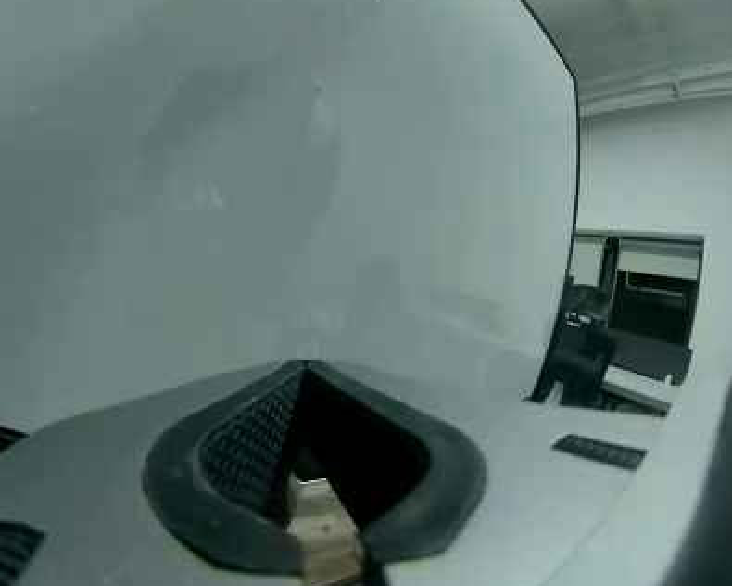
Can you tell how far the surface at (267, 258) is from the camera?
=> 21.1 cm
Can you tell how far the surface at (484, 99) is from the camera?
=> 32.8 cm
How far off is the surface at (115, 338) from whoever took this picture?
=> 15.8 cm
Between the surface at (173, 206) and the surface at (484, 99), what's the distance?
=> 41.0 cm
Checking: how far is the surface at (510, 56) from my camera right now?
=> 35.6 cm
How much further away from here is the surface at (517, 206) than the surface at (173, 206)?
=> 26.8 cm
